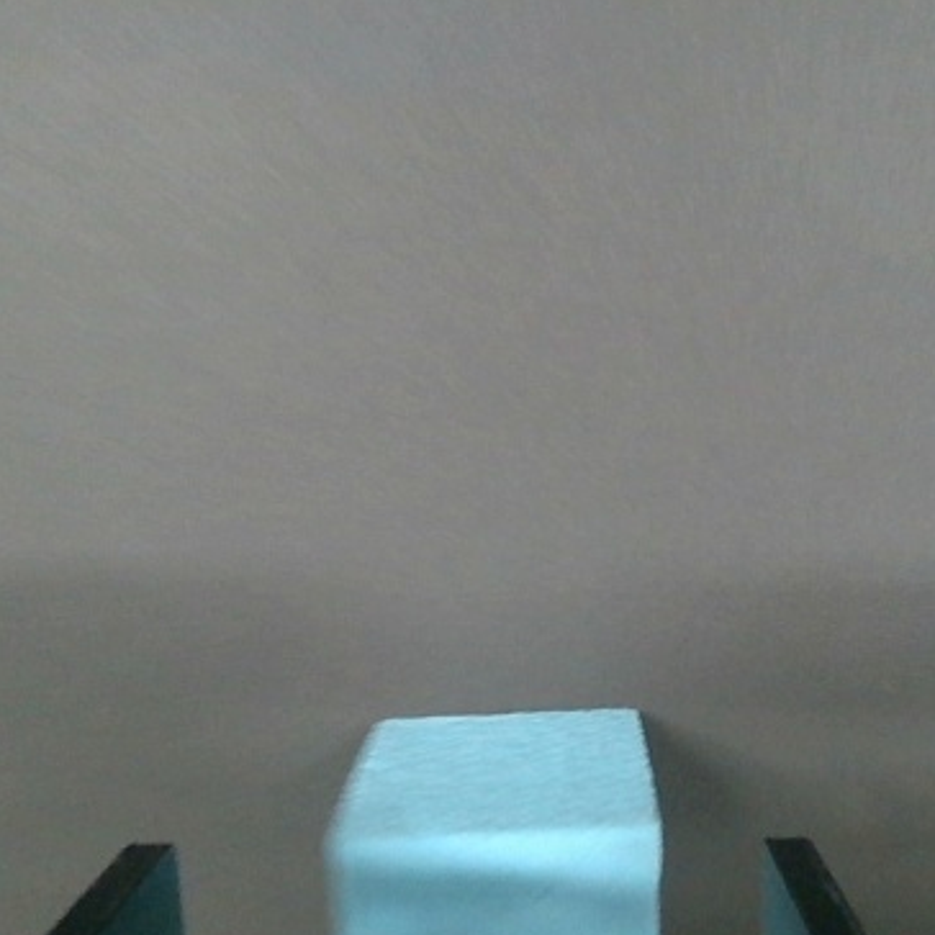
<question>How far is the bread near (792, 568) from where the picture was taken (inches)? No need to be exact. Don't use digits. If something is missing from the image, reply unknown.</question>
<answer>unknown</answer>
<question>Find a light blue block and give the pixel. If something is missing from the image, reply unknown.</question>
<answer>(497, 920)</answer>
